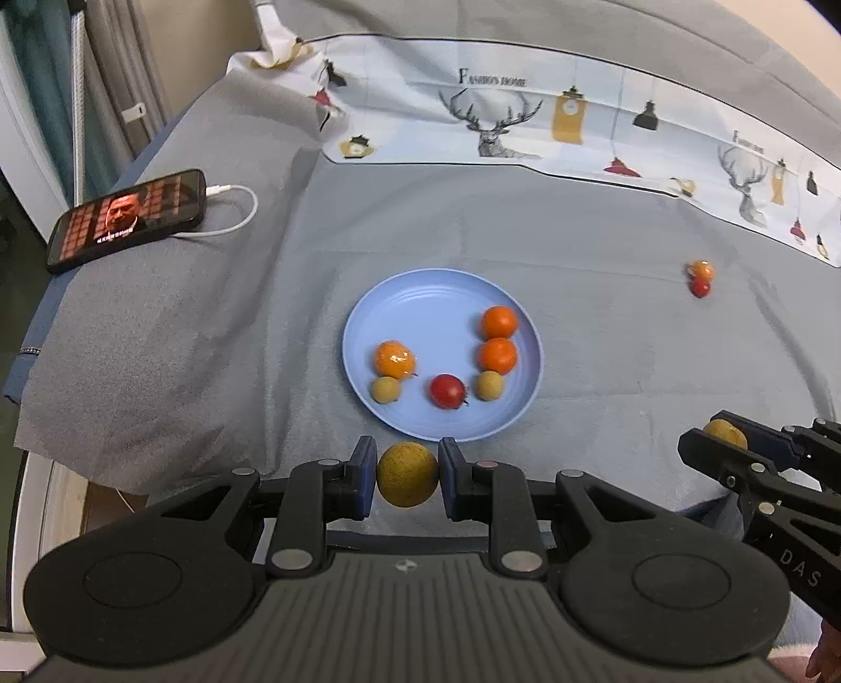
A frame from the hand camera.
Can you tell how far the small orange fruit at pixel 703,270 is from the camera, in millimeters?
That's 455 millimeters.
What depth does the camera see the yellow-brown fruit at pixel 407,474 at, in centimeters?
Looks like 12.6 centimeters.
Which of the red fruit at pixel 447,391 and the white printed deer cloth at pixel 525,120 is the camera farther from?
The white printed deer cloth is further away.
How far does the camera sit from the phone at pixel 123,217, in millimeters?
Looks like 247 millimeters.
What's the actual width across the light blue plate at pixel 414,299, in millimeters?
195 millimeters or so.
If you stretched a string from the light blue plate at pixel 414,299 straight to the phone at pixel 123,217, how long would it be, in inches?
Looks like 11.8 inches.
